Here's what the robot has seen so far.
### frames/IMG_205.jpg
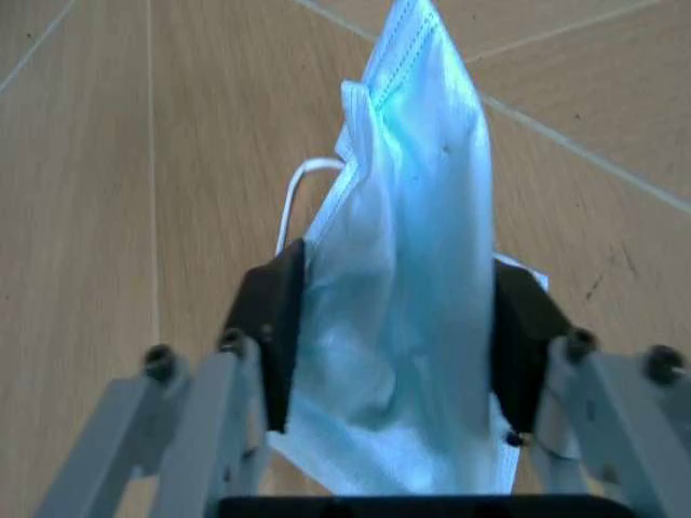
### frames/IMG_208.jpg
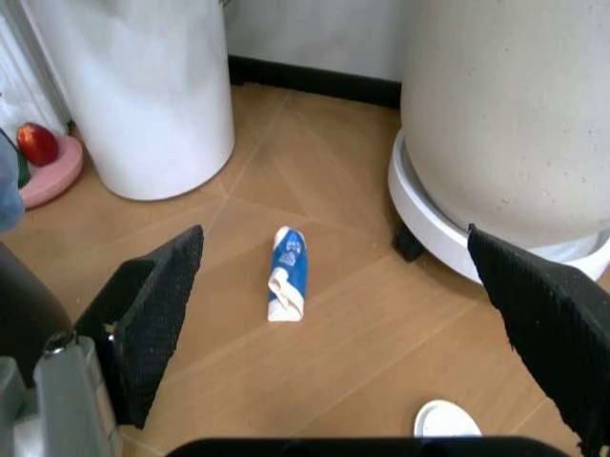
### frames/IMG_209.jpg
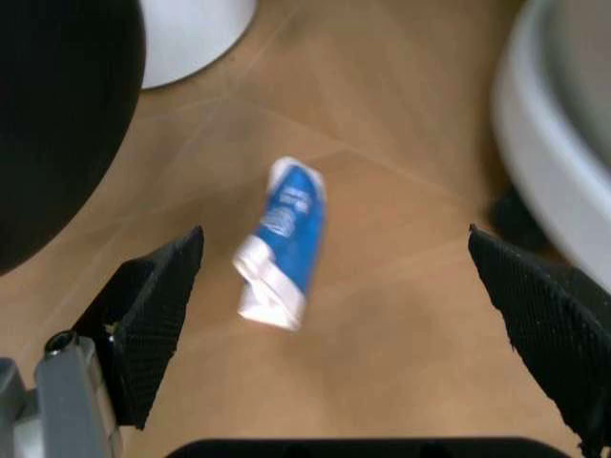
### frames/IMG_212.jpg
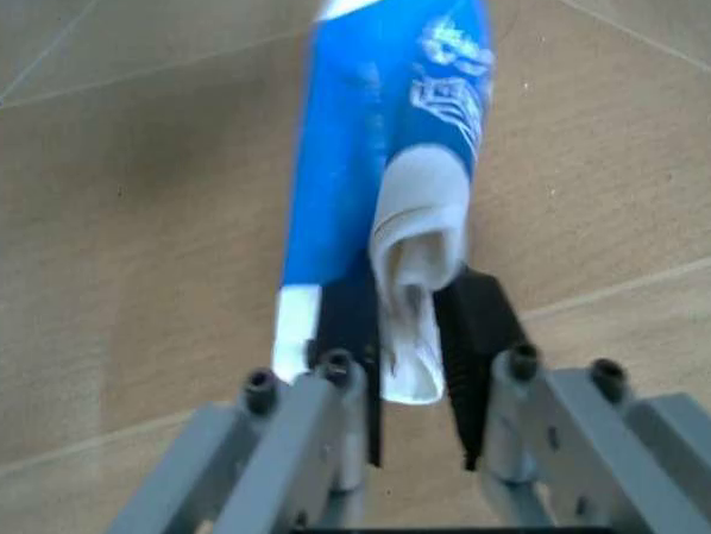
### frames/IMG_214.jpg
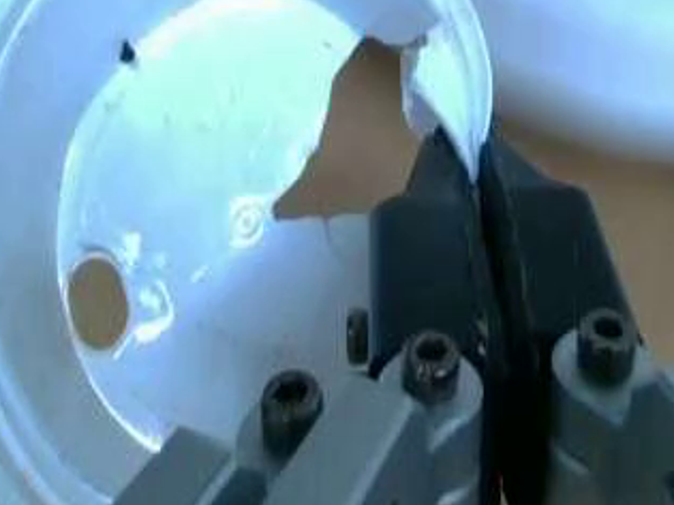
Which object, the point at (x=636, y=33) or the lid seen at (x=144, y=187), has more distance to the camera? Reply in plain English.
Looks like the point at (x=636, y=33).
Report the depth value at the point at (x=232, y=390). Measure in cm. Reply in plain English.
Its depth is about 15.2 cm.
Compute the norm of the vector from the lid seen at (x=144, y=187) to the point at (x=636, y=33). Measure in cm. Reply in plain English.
Estimated: 16.6 cm.
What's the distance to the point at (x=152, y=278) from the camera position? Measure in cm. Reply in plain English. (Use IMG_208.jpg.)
Somewhere near 7.9 cm.
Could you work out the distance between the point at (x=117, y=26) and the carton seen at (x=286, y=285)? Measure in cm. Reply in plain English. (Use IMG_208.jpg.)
About 43.2 cm apart.
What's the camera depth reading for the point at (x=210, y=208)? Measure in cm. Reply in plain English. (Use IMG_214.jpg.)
Around 15.7 cm.
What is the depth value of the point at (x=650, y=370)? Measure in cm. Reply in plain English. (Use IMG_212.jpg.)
14.4 cm.
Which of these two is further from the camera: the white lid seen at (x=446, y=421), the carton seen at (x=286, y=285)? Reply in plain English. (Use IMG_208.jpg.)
That's the carton.
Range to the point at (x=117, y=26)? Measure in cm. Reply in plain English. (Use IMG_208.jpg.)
Its depth is about 50.5 cm.
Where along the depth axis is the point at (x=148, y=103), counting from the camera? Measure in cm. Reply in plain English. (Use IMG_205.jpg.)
The depth is 18.2 cm.
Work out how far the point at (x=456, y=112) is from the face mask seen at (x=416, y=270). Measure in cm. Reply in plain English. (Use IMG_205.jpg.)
roughly 4.4 cm
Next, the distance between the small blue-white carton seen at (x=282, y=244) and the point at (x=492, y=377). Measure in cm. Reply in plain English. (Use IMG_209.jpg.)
They're about 21.2 cm apart.
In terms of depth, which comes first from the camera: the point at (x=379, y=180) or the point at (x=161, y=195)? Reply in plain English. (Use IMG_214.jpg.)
Closer: the point at (x=161, y=195)
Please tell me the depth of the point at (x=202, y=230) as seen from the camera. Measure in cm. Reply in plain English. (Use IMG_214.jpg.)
Depth: 15.7 cm.
